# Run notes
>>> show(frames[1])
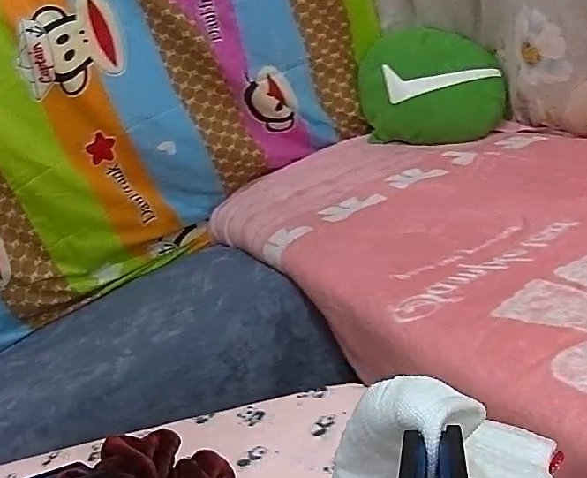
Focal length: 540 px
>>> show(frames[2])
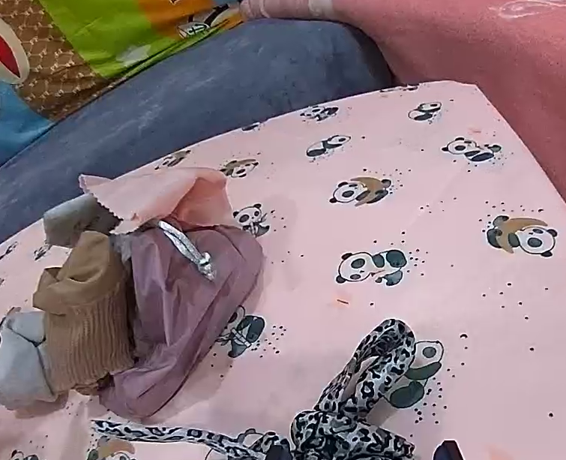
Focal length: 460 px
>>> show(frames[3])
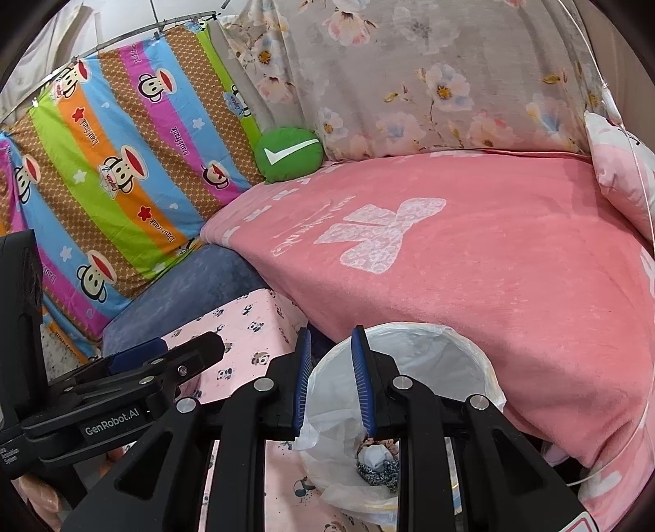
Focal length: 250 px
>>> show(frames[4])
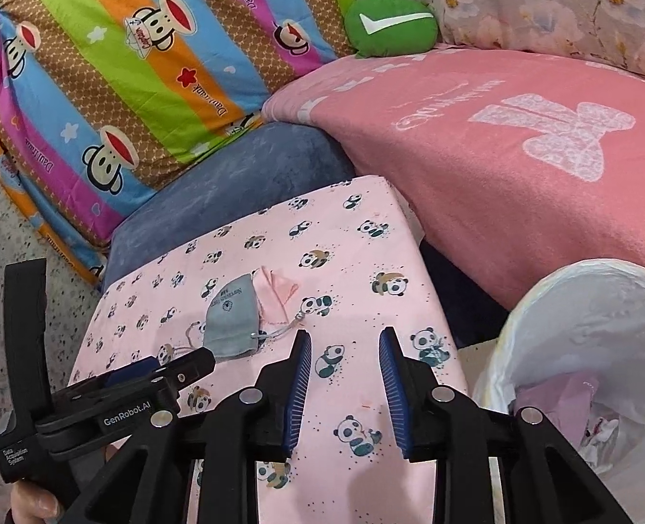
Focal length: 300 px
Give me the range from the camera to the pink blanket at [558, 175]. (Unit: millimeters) 229
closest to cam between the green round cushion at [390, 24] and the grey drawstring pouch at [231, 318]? grey drawstring pouch
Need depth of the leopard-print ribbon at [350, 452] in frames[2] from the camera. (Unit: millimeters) 137
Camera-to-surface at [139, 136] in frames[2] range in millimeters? 608
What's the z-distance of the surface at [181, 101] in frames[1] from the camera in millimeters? 1111
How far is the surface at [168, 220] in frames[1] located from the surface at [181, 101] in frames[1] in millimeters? 252
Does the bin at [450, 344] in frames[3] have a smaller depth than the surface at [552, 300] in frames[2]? nope
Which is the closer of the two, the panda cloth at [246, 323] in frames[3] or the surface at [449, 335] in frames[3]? surface at [449, 335] in frames[3]
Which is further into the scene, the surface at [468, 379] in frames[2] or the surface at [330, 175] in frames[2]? surface at [330, 175] in frames[2]
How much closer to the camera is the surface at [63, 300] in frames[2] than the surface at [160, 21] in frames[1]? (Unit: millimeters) 851
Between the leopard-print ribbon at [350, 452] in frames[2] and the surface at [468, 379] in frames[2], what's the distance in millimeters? 57
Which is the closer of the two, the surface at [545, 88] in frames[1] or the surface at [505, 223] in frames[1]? surface at [505, 223] in frames[1]
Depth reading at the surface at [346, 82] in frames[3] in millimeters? 781
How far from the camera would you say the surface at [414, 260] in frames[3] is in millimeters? 397
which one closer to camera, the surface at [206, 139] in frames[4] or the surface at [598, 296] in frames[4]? surface at [598, 296] in frames[4]
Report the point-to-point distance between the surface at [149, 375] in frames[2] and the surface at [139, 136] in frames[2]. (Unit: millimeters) 482
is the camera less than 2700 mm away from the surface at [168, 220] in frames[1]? yep
